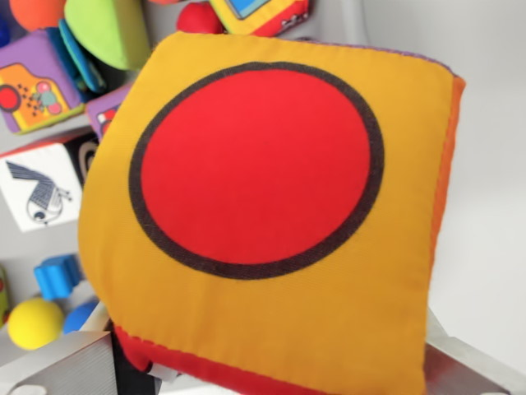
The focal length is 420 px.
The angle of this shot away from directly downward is 18 degrees.
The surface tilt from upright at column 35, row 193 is 89 degrees.
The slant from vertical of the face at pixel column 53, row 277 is 89 degrees.
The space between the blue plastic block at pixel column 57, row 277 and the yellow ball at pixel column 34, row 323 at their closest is 0.4 inches.
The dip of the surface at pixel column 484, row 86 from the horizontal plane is 0 degrees.
